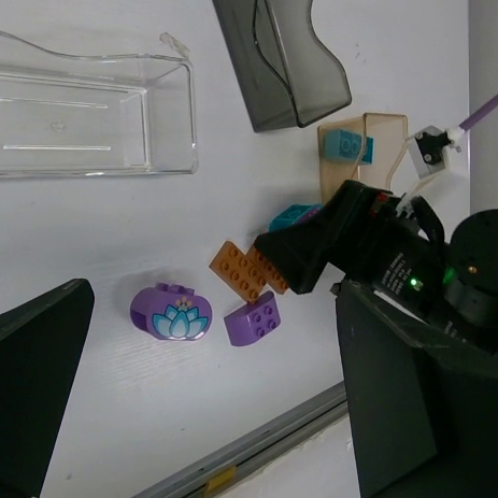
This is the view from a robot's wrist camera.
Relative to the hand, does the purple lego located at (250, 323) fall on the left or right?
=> Looks like right.
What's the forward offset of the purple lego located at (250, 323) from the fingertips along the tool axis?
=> 11.7 cm forward.
